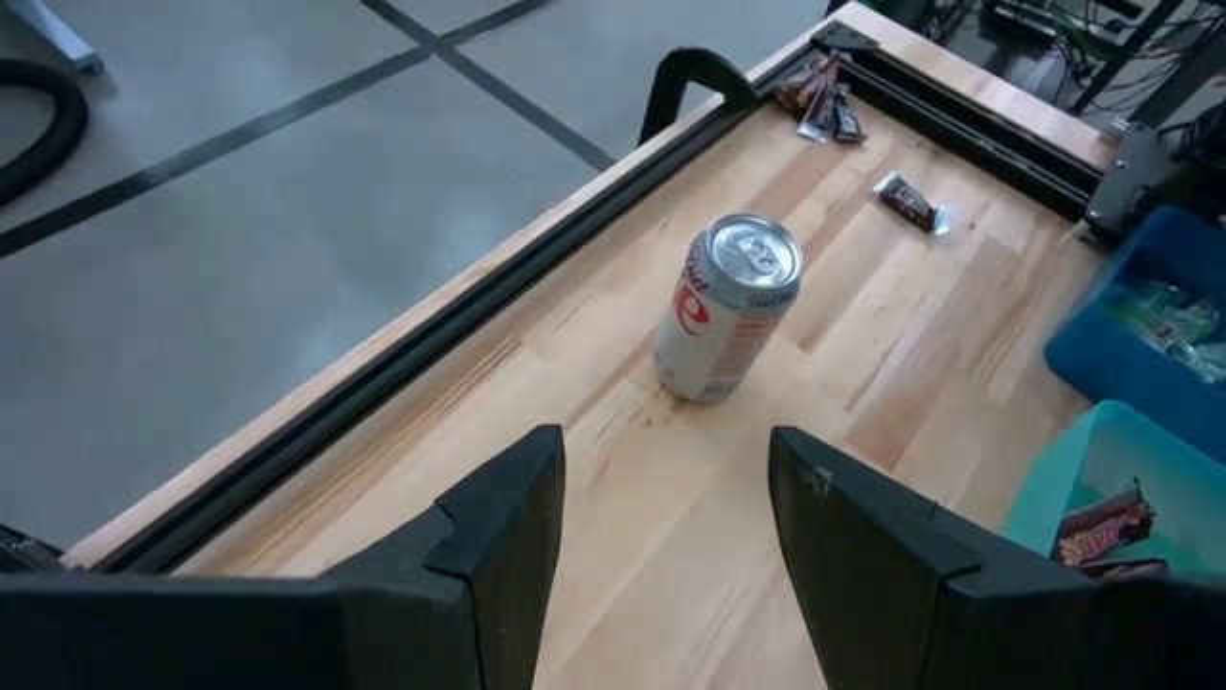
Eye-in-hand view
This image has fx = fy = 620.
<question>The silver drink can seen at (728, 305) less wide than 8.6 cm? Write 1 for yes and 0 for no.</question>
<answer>1</answer>
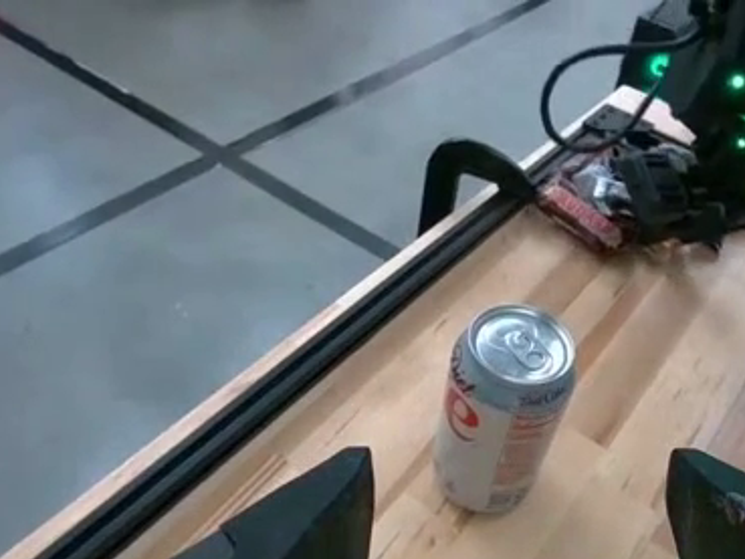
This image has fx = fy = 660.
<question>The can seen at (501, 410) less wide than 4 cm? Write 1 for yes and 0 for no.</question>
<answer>0</answer>
